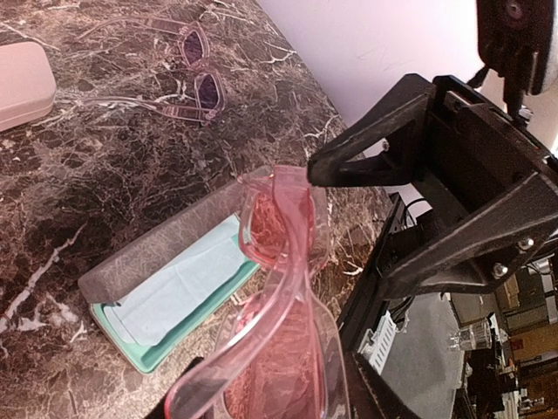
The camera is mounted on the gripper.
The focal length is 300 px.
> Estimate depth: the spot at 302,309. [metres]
0.102 metres
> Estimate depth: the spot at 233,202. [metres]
0.196 metres
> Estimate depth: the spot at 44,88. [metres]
0.173 metres
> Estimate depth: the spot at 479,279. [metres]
0.113 metres
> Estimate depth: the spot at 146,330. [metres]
0.197 metres
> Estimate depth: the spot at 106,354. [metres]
0.171 metres
